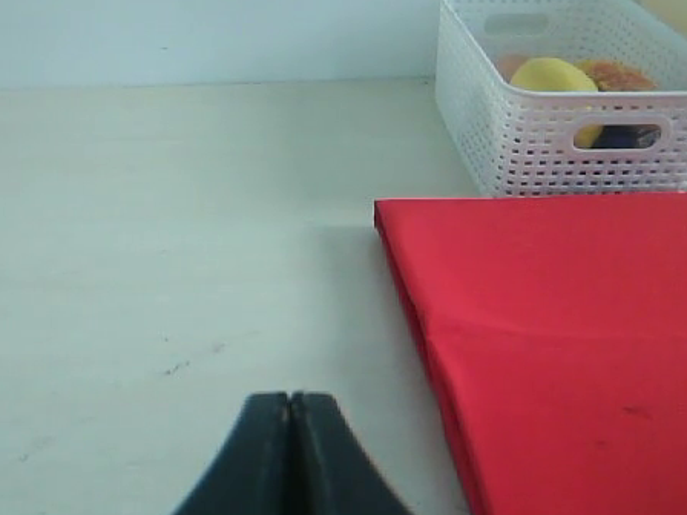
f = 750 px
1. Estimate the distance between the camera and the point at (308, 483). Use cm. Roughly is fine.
9
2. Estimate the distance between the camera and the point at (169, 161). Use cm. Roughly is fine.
55
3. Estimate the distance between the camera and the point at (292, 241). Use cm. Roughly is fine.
47
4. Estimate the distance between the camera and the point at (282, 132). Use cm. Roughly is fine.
59
